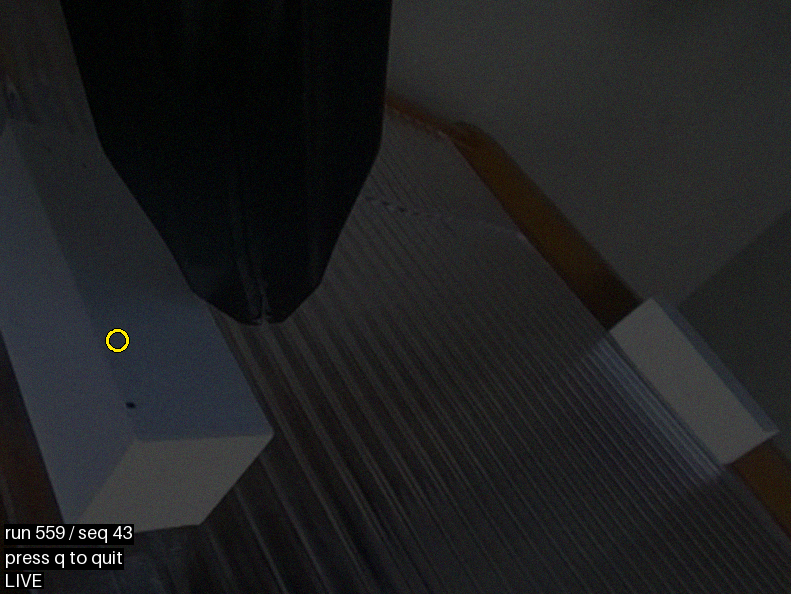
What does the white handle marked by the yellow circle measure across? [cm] 2.3 centimeters.
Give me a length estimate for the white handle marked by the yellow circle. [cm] 5.4 centimeters.
